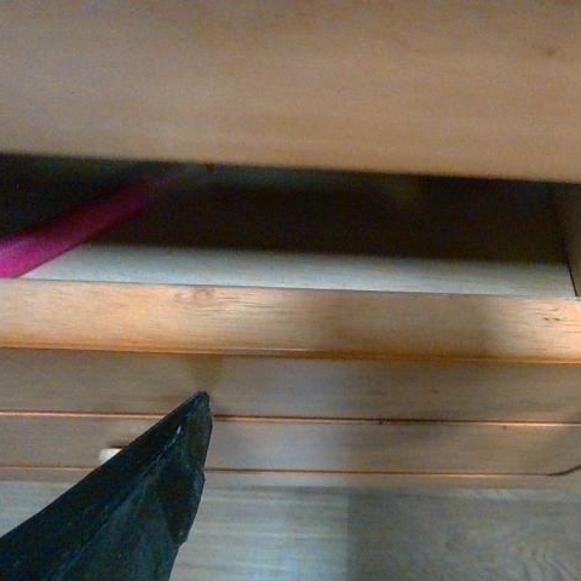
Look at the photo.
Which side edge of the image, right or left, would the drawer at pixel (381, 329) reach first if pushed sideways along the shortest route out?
Right
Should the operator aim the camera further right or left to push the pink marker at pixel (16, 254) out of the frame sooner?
Right
